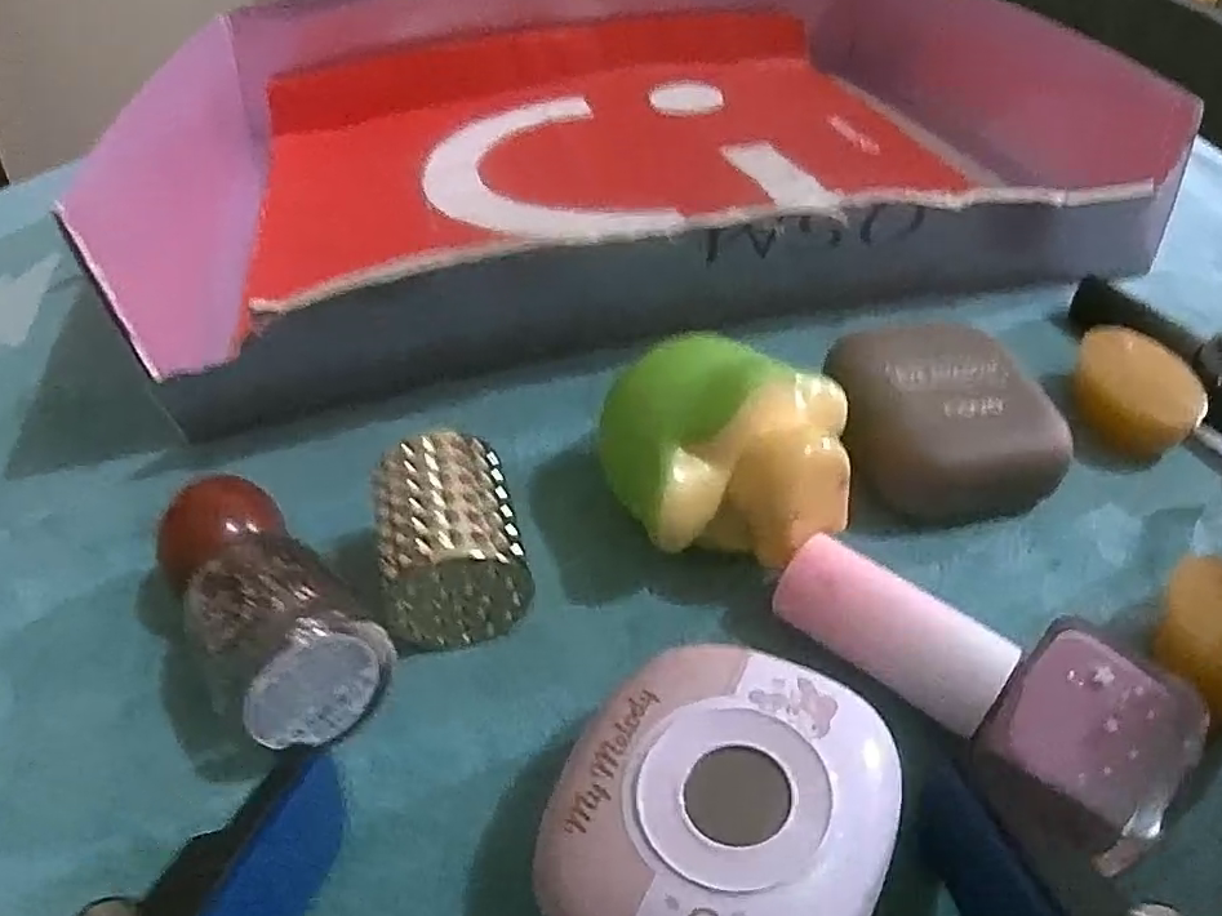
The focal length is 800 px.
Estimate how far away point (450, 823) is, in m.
0.12
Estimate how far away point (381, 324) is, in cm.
15.4
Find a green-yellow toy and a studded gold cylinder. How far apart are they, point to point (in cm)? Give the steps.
Green-yellow toy: at (716, 439), depth ≈ 13.0 cm
Studded gold cylinder: at (452, 561), depth ≈ 12.2 cm
Gap in the image plane ≈ 4.6 cm
Depth gap = 13.0 - 12.2 = 0.8 cm
Distance = √(gap in the image plane² + depth gap²) = √(4.6² + 0.8²) = 4.7 cm
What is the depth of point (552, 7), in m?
0.30
